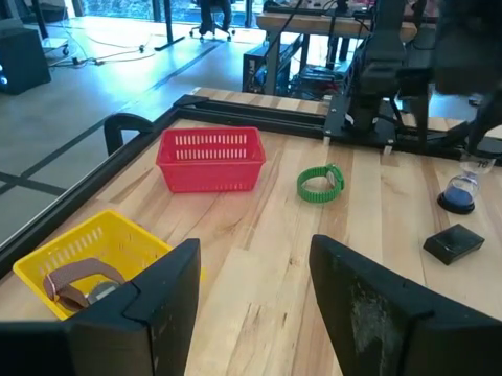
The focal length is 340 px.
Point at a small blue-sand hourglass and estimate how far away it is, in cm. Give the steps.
Location: (457, 197)
Opposite edges: (451, 211), (492, 138)
Size in the image = √((492 − 451)² + (211 − 138)²) = 84 px
Real size ≈ 10.8 cm
Depth = focal length × real size / size in the image = 340 × 10.8 / 84 = 43.7 cm
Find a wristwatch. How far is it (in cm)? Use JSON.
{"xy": [317, 197], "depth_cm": 48.2}
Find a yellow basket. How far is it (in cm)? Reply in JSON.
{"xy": [108, 238], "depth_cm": 38.9}
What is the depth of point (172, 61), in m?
4.07
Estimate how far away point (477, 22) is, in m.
0.29
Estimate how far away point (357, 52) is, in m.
0.59
